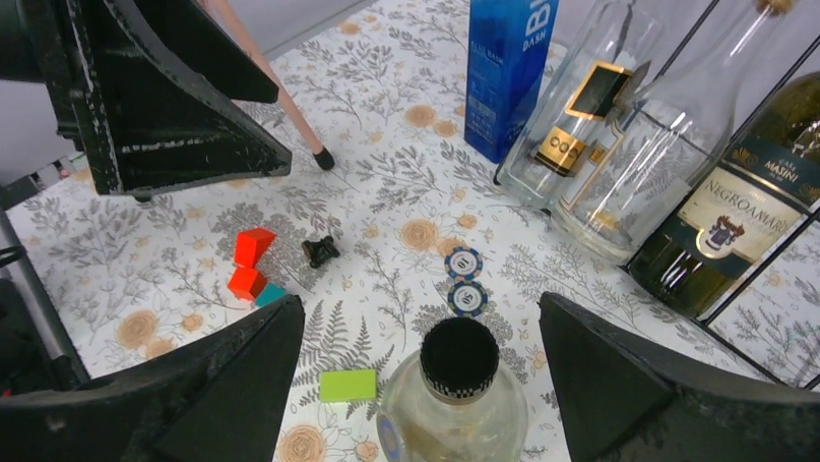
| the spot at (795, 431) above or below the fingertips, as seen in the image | below |
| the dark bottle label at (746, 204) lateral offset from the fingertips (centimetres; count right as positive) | +25.1 |
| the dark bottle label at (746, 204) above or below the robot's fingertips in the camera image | above |
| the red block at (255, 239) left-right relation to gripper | left |
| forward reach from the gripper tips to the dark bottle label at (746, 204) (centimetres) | 16.1 |
